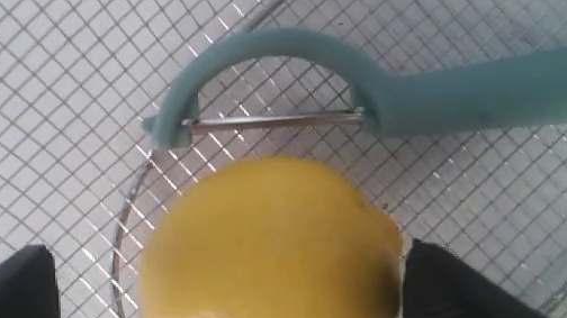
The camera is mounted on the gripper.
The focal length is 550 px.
How far do I need to slide sideways to line up with the lemon at (266, 279) in millimeters? A rough figure will do. Answer: 7 mm right.
What is the depth value of the lemon at (266, 279) in millimeters? A rough figure will do. Answer: 110 mm.
